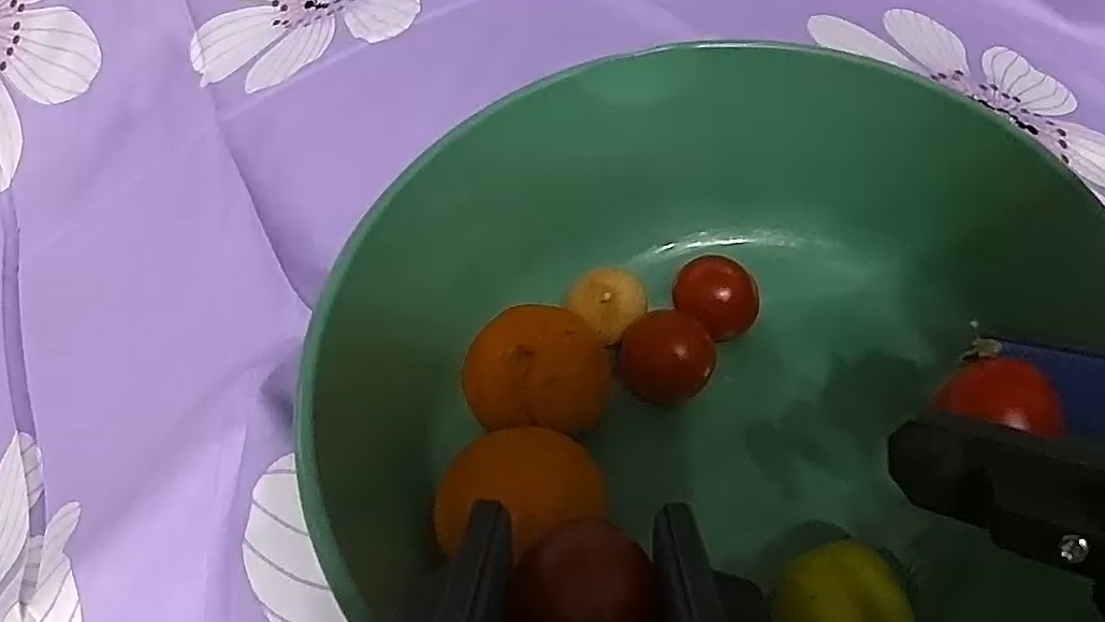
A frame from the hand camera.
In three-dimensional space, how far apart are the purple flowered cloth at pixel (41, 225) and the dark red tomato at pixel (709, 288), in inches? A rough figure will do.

16

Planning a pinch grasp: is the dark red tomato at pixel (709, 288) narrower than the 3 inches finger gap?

yes

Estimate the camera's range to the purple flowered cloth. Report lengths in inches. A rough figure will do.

12

